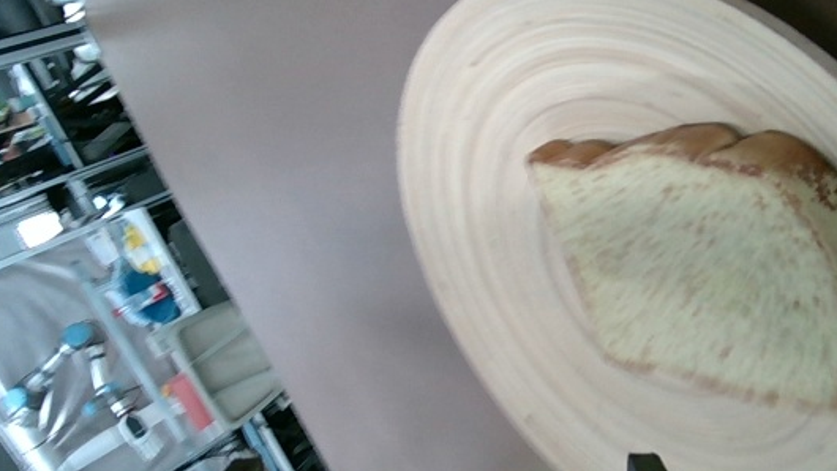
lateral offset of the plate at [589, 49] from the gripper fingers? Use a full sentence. The left/right displacement of the plate relative to the tool tip is 5.0 cm right.
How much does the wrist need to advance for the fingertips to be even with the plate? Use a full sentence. Depth-wise, along the approach, the plate lies in front of the fingers by 8.1 cm.
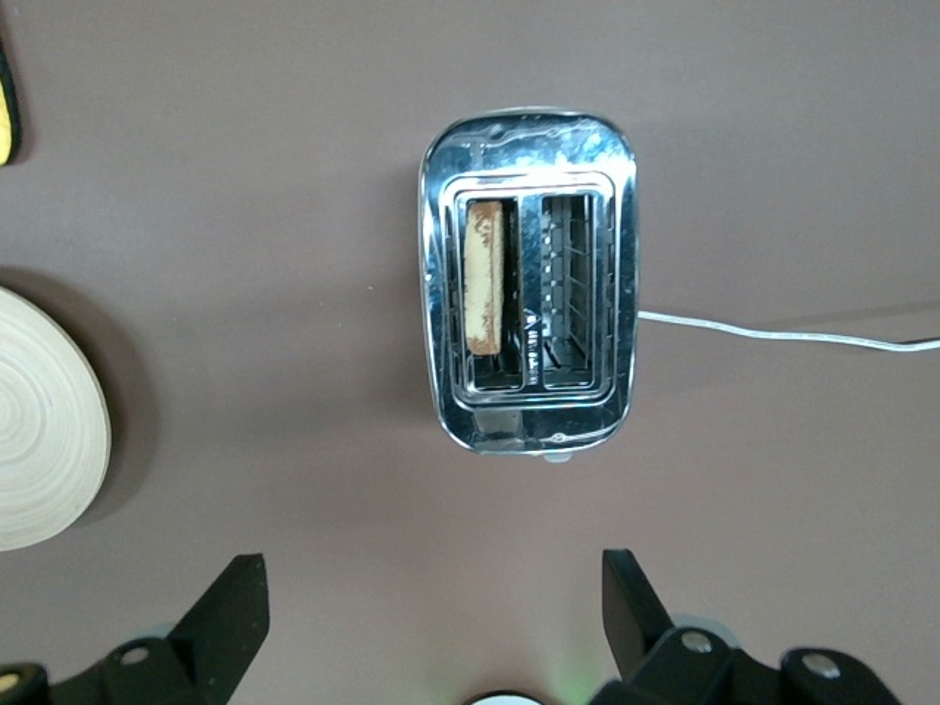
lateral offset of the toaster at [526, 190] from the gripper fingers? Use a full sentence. The left/right displacement of the toaster relative to the tool tip is 4.9 cm right.
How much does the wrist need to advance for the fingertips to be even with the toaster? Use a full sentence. Depth-wise, along the approach, the toaster lies in front of the fingers by 23.8 cm.
